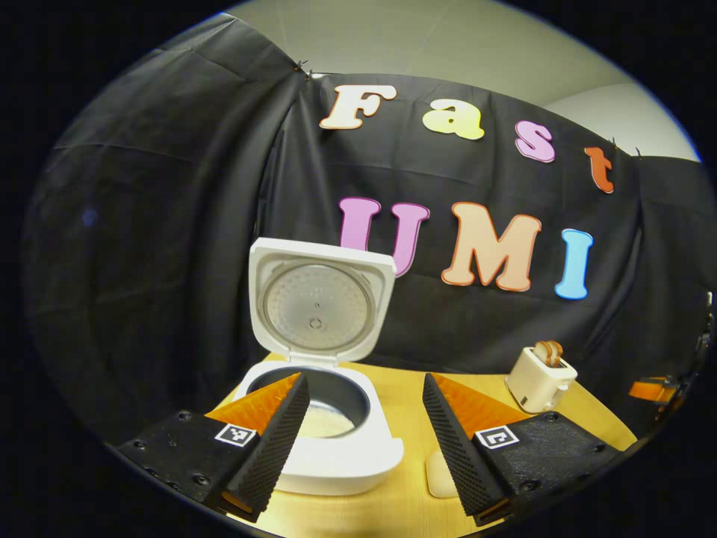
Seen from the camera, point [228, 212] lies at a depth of 650 mm.
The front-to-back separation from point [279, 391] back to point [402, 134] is 577 mm.
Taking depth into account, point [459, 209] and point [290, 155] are 604 mm apart.
